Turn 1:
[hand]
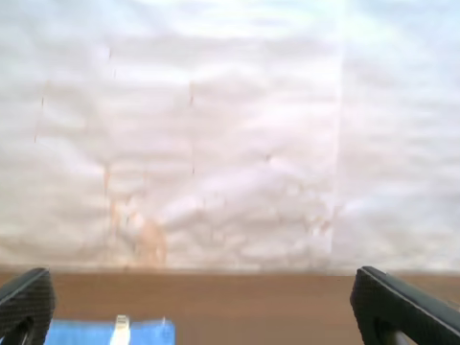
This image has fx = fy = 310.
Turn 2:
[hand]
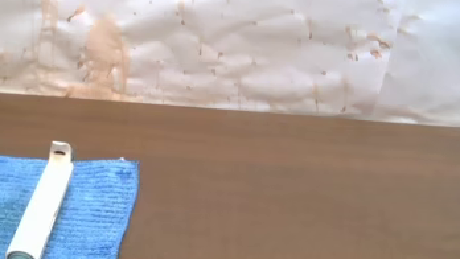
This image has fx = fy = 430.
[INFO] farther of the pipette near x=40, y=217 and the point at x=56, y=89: the point at x=56, y=89
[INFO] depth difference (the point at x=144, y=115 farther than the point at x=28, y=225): 0.26 meters
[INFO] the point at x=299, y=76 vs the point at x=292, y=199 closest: the point at x=292, y=199
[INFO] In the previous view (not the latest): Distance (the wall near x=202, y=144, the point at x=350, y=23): 0.37 meters
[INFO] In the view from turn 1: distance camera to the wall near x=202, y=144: 0.63 meters
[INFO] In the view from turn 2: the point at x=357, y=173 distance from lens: 0.52 meters
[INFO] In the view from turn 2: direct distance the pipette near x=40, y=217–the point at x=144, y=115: 0.26 meters
